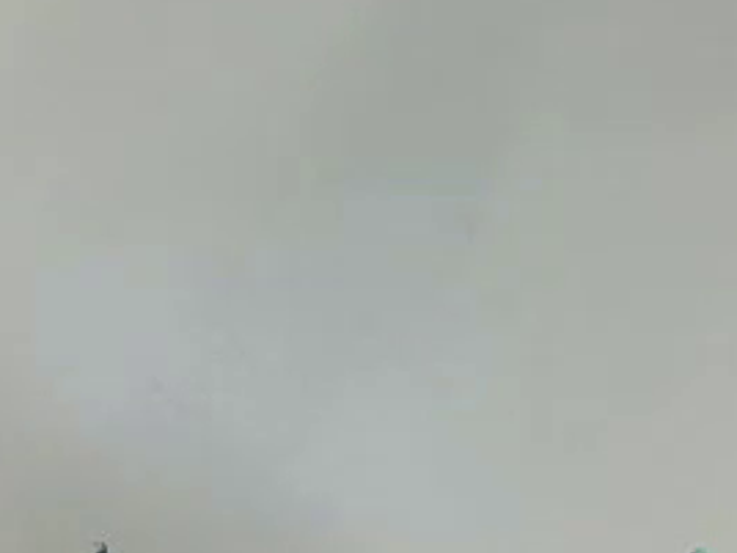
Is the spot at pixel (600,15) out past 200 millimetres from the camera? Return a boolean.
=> true
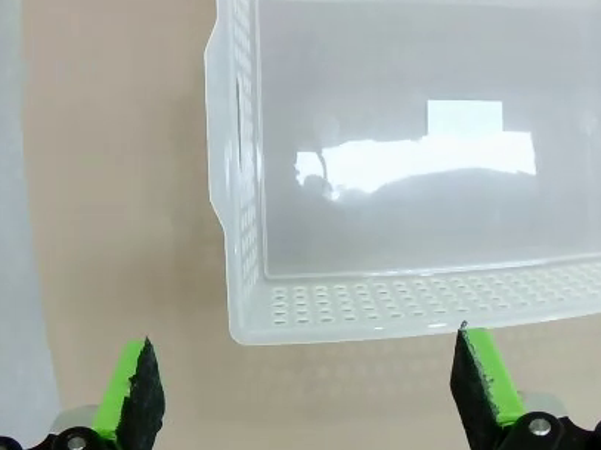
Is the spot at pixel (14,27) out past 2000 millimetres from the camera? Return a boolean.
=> false
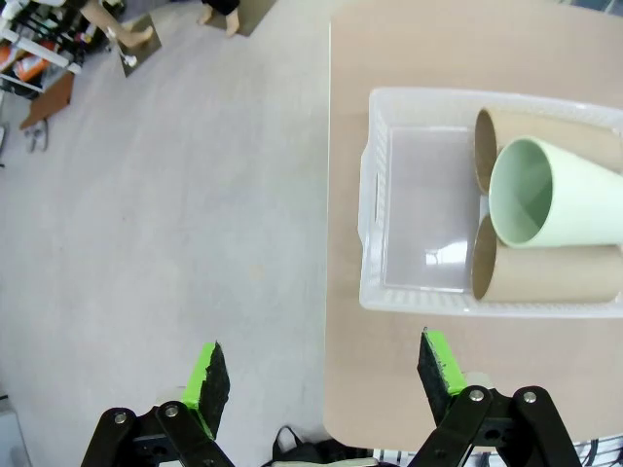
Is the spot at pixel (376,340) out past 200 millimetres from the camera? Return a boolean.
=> true
